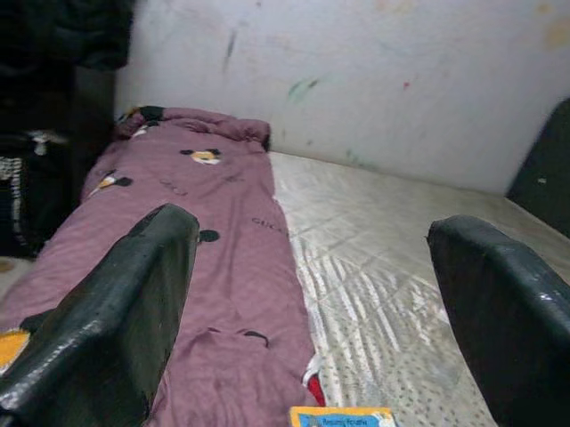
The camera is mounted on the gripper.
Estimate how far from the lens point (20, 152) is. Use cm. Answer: Approximately 101.4 centimeters.
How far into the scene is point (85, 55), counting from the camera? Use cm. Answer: Approximately 94.0 centimeters.
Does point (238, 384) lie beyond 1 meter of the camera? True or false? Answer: false
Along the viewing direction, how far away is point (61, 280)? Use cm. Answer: Its depth is about 57.4 centimeters.
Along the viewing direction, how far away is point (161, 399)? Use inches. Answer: Maybe 16.1 inches.
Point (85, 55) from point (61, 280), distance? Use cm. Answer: It comes to 65.2 centimeters.
